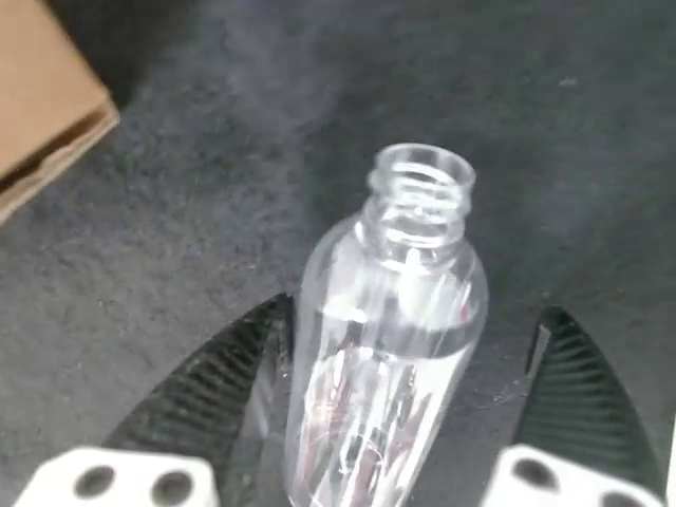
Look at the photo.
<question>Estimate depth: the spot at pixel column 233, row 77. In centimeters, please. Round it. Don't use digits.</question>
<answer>Ten centimetres.</answer>
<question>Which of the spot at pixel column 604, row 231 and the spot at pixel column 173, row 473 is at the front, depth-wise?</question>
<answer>The spot at pixel column 173, row 473.</answer>
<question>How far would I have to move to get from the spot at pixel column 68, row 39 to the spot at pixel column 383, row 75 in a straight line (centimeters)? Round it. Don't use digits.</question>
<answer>Seven centimetres.</answer>
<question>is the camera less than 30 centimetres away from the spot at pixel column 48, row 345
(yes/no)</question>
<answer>Yes.</answer>
